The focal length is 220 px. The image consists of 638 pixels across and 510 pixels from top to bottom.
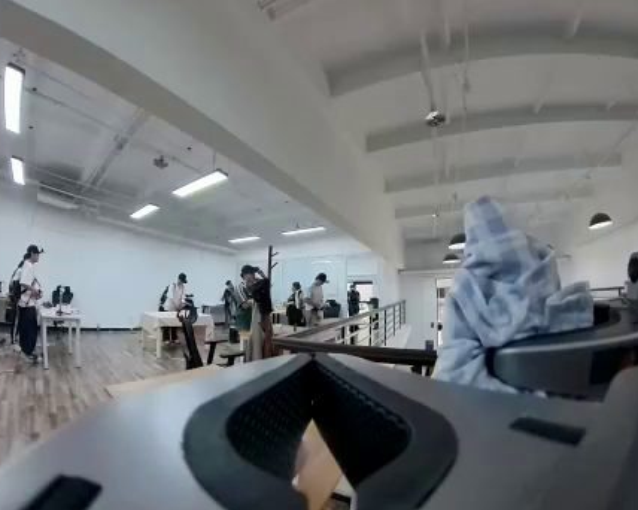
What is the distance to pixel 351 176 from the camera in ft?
9.12

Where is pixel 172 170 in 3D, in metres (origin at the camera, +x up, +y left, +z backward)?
(1.642, 2.873, -3.733)

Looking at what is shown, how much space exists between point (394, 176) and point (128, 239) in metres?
6.79

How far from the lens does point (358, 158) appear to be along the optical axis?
314.3 centimetres

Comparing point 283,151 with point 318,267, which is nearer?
point 283,151

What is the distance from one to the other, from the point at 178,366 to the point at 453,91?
226.11 inches

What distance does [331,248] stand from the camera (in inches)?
238.02

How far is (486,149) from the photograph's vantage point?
10.874ft

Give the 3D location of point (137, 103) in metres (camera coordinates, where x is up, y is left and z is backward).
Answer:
(0.700, 0.838, -0.732)

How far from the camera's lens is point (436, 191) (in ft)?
15.13

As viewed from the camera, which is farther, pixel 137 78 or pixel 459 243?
pixel 459 243

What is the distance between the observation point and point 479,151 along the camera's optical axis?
3391 mm

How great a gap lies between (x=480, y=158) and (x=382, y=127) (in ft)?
7.18

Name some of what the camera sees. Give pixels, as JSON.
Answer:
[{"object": "cloth", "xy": [497, 293]}]

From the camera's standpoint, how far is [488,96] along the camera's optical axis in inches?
86.43

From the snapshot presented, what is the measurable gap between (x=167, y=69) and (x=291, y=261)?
564.3 centimetres

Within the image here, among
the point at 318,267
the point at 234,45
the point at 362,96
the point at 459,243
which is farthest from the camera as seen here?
the point at 318,267

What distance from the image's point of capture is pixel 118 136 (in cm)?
232.8
